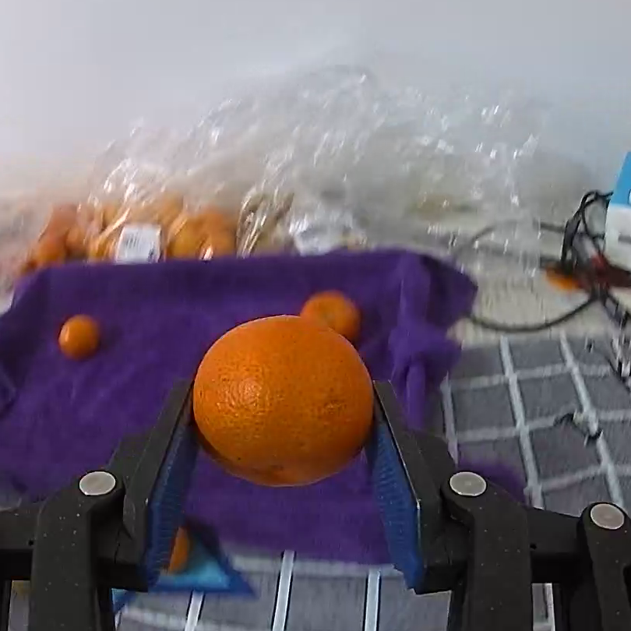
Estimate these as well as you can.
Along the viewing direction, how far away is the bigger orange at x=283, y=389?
0.096 m
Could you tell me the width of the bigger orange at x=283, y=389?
0.040 m
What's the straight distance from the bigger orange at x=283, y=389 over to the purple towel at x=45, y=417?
0.281 m
